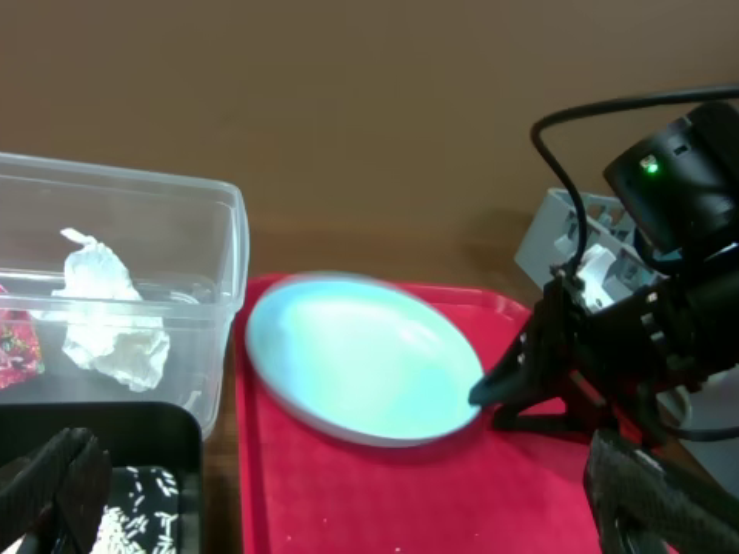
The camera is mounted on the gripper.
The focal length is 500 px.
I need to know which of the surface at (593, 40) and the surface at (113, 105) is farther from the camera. the surface at (593, 40)
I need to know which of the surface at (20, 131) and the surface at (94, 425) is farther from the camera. the surface at (20, 131)
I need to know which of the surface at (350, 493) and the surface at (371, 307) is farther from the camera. the surface at (371, 307)
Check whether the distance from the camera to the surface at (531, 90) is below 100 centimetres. yes
